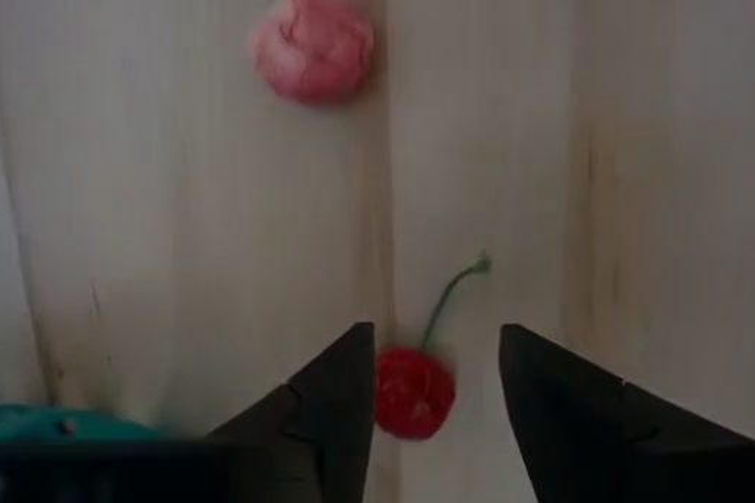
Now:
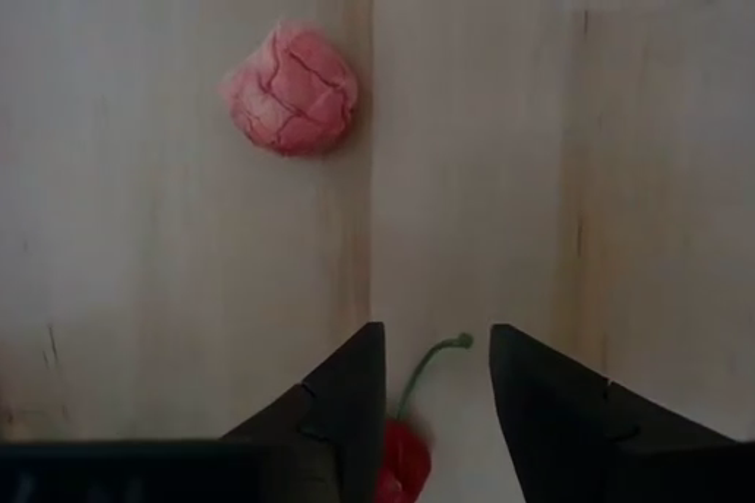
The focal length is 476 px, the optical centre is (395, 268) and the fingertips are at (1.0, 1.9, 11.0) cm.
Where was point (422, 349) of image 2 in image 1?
[447, 278]
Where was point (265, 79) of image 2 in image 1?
[287, 28]
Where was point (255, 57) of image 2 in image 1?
[277, 9]
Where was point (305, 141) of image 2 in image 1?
[325, 85]
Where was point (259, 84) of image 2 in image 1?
[281, 33]
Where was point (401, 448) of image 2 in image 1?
[428, 374]
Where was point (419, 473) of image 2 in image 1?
[443, 400]
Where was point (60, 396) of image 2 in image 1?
[106, 350]
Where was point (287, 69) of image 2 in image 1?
[307, 17]
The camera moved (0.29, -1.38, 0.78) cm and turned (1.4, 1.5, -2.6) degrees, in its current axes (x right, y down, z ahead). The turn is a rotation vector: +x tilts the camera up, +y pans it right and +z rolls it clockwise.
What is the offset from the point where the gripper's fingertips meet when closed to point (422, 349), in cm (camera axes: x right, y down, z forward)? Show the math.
In image 1: (447, 278)
Lens distortion: small
Corrected for the turn = (447, 278) rotated by (-1.4, -1.5, 2.6) degrees = (434, 292)
Shift in y = 292 - 349 = -57 px
Pixels from centre = 292 - 268 = 24 px
Depth = (focal length * move down - pixels from centre * move ahead) / shift = (476 * (-1.38) - 24 * 0.78) / (-57) = (-656.88 - 18.72) / (-57) = -675.6 / (-57) = 11.9 cm
Right of the camera = (x - centre x) * depth / focal length = (422 - 395) * 11.9 / 476 = 0.7 cm
Down from the camera = (y - centre y) * depth / focal length = (349 - 268) * 11.9 / 476 = 2.0 cm
From the fingertips = (right, down, depth) - fingertips = (0.7, 2.0, 11.9) - (1.0, 1.9, 11.0) = (-0.3, 0.1, 0.9) cm
Between the fingers? maybe
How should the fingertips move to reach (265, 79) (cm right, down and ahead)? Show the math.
In image 1: (287, 28)
Lens distortion: small
Corrected for the turn = (287, 28) rotated by (-1.4, -1.5, 2.6) degrees = (286, 36)
Shift in y = 36 - 79 = -43 px
Pixels from centre = 36 - 268 = -232 px
Depth = (focal length * move down - pixels from centre * move ahead) / shift = (476 * (-1.38) - (-232) * 0.78) / (-43) = (-656.88 - (-180.96)) / (-43) = -475.92 / (-43) = 11.1 cm
Right of the camera = (x - centre x) * depth / focal length = (265 - 395) * 11.1 / 476 = -3.0 cm
Down from the camera = (y - centre y) * depth / focal length = (79 - 268) * 11.1 / 476 = -4.4 cm
From the fingertips = (right, down, depth) - fingertips = (-3.0, -4.4, 11.1) - (1.0, 1.9, 11.0) = (-4.0, -6.3, 0.1) cm
Between the fingers? no
